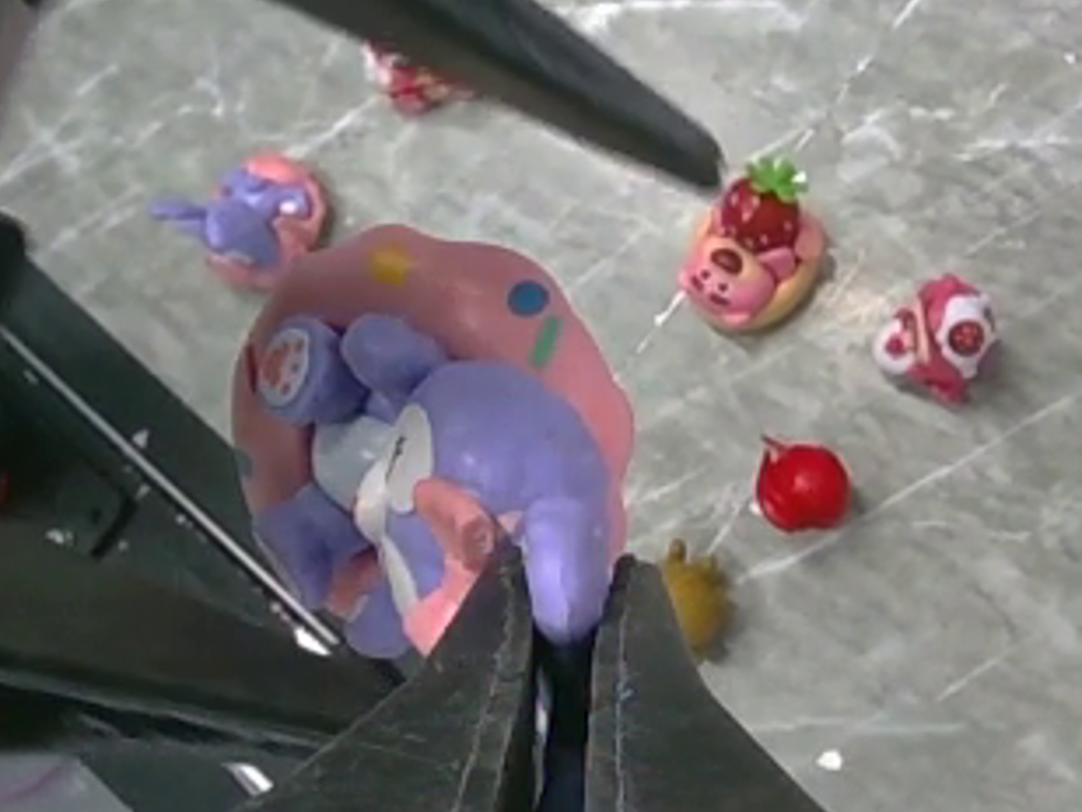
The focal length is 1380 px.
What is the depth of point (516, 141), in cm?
62.8
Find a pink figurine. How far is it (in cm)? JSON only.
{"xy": [936, 341], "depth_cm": 51.5}
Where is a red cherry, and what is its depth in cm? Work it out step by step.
Location: (803, 491)
Opposite edges: (758, 484), (849, 484)
Span in the image = 849 − 758 = 91 px
Actual span ≈ 3.5 cm
Distance from the camera = focal length × actual span ÷ span in the image = 1380 × 3.5 ÷ 91 = 53.1 cm
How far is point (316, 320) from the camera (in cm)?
18.2
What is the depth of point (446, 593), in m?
0.156
